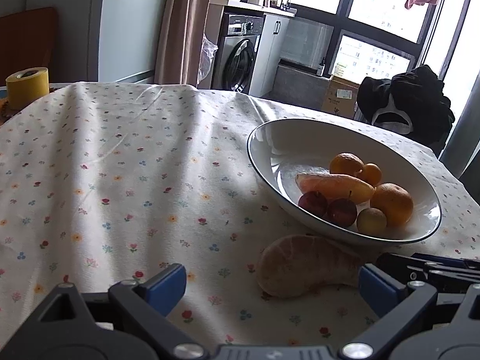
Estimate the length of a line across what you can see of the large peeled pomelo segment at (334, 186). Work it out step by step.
Actual size ≈ 2.2 cm
Opposite edges: (333, 200), (336, 174)
Apparent size = √((336 − 333)² + (200 − 174)²) = 26 px
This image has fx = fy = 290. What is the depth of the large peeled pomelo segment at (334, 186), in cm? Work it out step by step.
Depth = focal length × actual size ÷ apparent size = 290 × 2.2 ÷ 26 = 24.5 cm
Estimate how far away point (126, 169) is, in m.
0.246
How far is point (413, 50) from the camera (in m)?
2.180
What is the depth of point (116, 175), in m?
0.237
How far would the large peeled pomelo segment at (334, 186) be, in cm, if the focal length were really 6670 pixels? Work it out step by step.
Depth = focal length × actual size ÷ apparent size = 6670 × 2.2 ÷ 26 = 564.4 cm
